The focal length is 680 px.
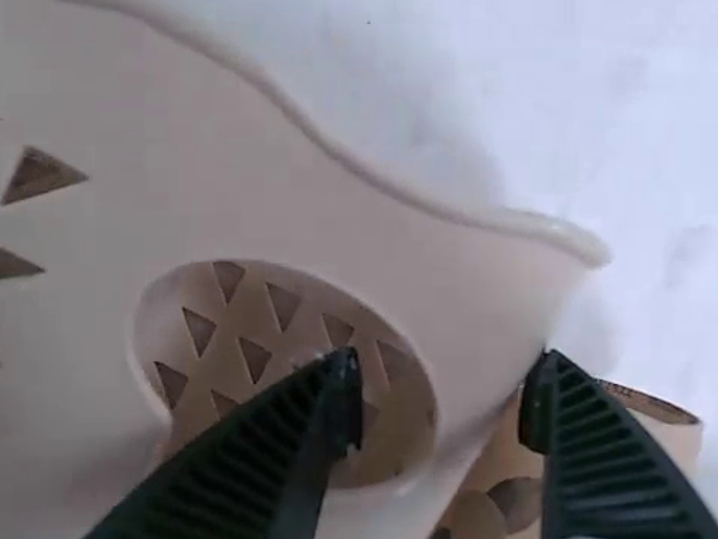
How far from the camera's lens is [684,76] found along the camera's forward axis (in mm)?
177

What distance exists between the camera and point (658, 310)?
0.189 m

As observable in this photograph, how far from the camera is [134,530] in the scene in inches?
3.87

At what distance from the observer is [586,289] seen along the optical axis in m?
0.187

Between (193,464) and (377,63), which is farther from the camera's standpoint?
(377,63)

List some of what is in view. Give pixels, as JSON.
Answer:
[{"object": "printed cup", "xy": [491, 521]}]

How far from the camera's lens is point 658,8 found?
0.174m

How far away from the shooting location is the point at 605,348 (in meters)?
0.191

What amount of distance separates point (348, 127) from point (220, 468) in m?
0.096

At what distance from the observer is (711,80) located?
0.581ft

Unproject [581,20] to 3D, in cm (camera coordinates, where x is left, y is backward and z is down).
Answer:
(-5.8, -17.4, -6.4)

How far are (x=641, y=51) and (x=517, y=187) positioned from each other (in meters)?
0.047

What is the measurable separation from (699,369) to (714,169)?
56 millimetres

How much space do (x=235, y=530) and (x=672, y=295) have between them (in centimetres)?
14.0

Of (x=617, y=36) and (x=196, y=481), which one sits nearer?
(x=196, y=481)

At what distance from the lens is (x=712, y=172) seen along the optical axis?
0.182 m

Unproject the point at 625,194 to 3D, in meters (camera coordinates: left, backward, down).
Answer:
(-0.072, -0.182, -0.020)
